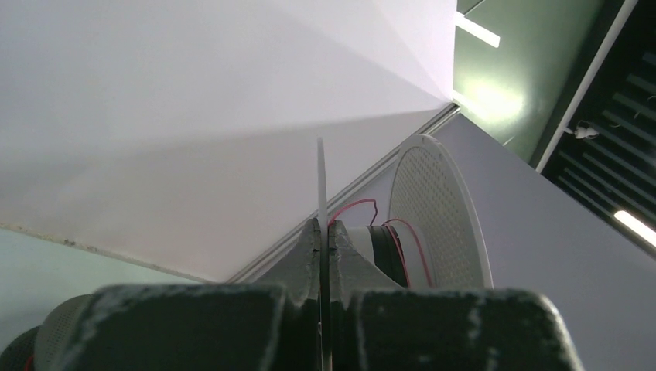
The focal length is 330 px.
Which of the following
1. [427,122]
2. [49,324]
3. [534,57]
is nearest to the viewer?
[49,324]

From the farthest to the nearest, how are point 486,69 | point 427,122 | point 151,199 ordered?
point 486,69, point 427,122, point 151,199

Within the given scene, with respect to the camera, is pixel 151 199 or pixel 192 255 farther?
pixel 192 255

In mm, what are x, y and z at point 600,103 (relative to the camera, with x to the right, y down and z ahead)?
(1627, -498, 1983)

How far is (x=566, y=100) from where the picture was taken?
200.6 cm

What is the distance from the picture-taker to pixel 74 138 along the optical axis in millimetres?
494

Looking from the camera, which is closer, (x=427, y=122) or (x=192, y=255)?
(x=192, y=255)

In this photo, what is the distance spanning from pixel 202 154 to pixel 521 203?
33.16 inches

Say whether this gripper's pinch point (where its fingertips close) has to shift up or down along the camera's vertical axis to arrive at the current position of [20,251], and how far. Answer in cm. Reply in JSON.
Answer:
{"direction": "down", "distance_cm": 8.0}

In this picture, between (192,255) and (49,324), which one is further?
(192,255)

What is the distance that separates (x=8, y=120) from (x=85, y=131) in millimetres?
83

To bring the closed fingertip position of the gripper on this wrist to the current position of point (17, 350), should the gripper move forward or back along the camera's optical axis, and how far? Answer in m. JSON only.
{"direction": "forward", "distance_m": 0.247}

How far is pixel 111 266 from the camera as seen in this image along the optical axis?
64.1cm

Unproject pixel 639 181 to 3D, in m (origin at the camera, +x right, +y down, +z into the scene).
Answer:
(1.982, -0.029, 2.116)

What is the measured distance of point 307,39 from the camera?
0.612 metres

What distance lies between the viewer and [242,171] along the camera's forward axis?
29.65 inches

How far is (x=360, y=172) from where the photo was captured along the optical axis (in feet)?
3.509

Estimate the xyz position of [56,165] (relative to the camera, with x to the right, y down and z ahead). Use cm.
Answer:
(-42.0, -3.1, 50.5)

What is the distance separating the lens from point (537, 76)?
5.669 feet

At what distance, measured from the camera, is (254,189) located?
32.39 inches

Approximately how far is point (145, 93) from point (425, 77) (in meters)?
0.693

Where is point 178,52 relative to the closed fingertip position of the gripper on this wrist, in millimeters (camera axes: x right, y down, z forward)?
(-227, -220, 347)

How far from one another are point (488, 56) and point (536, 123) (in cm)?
108.8

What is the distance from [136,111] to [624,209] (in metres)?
3.016

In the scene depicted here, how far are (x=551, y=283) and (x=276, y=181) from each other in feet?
2.416

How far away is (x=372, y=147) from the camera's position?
1003mm

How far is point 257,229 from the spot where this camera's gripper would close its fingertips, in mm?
835
